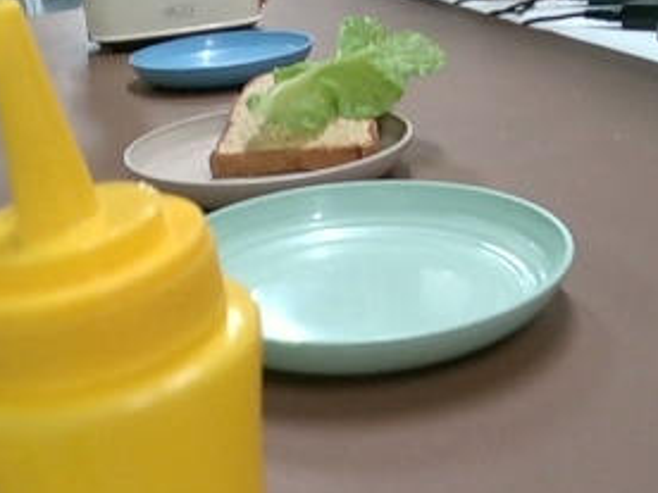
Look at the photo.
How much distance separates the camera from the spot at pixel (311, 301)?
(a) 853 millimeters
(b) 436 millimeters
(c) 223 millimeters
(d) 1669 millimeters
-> (b)
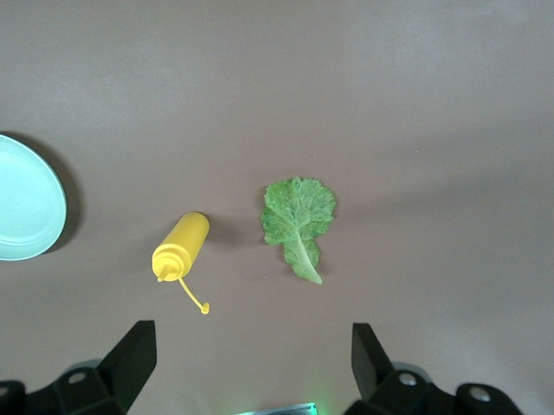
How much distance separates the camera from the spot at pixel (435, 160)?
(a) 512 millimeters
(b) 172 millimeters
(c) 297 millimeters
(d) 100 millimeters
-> (a)
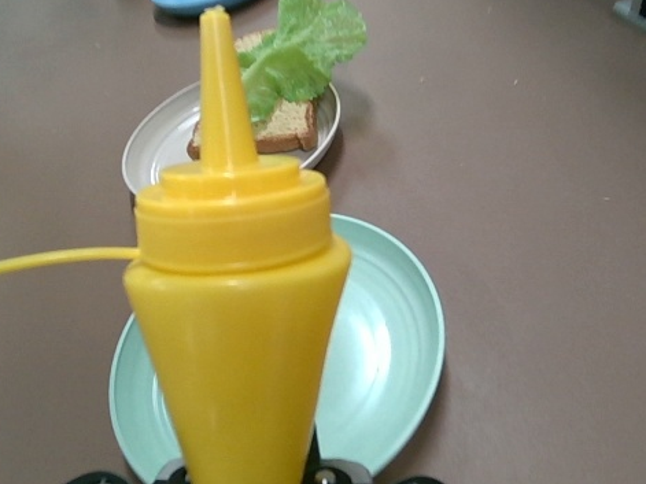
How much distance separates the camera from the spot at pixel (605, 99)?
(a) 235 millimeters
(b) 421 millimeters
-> (b)
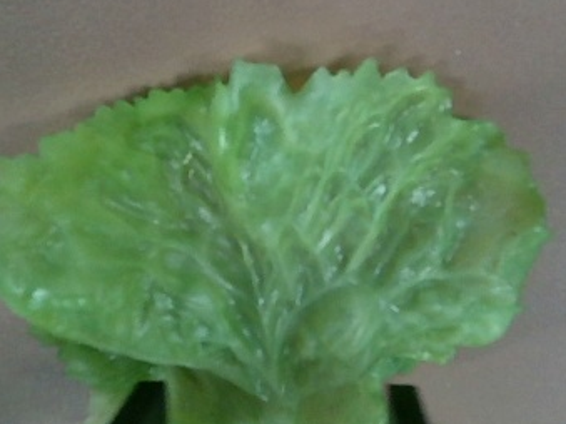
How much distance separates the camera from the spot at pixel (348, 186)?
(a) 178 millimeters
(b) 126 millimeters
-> (b)
